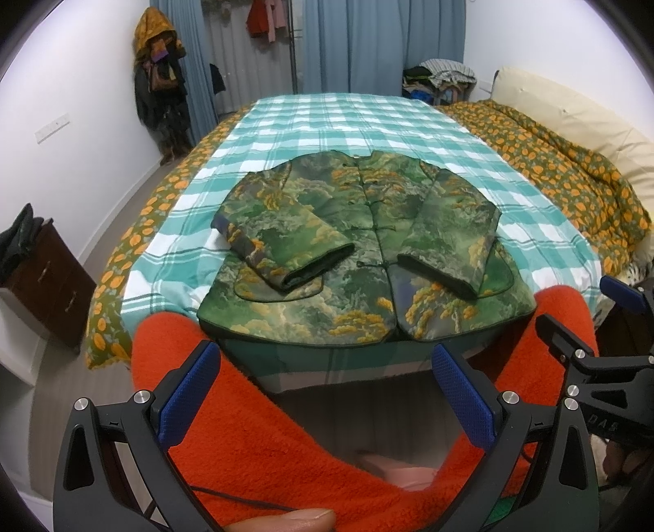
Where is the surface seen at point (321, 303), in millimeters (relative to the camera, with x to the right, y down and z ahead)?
(-4, 45, 352)

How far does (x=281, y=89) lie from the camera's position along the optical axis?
3.181 metres

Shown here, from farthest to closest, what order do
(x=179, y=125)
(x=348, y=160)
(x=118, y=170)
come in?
(x=179, y=125), (x=118, y=170), (x=348, y=160)

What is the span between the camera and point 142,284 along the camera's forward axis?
362 millimetres

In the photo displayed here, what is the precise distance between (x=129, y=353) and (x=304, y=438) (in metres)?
0.366

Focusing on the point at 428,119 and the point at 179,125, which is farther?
the point at 179,125

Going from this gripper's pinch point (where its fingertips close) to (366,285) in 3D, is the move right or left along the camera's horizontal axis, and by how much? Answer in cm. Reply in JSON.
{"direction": "right", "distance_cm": 6.2}

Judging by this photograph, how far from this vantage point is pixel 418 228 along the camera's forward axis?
0.426 metres

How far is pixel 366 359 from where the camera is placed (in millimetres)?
371

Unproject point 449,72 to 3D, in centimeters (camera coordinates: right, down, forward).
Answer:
(122.2, -194.8, 165.7)

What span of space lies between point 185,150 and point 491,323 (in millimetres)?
3011

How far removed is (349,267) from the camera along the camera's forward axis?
391 millimetres

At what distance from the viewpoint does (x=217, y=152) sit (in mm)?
856

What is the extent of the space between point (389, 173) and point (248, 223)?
39.7 cm

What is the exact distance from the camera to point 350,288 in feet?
1.191

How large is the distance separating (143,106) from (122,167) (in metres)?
0.646

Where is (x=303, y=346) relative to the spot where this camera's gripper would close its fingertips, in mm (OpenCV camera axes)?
(-27, 61, 184)

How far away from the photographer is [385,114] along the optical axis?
1.210 meters

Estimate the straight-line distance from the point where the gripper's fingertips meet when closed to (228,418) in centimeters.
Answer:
16.1

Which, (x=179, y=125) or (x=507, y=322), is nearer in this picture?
(x=507, y=322)

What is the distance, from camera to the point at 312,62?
186.0 centimetres

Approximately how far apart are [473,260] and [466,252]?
22 millimetres

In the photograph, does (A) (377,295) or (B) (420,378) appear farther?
(B) (420,378)

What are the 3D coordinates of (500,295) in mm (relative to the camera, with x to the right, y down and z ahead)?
(296, 40, 349)

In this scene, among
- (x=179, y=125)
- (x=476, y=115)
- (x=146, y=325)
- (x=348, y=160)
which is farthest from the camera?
(x=179, y=125)

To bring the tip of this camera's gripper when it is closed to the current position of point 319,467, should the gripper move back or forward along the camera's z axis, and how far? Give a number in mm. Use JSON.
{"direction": "forward", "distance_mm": 52}

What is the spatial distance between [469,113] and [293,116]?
1154 mm
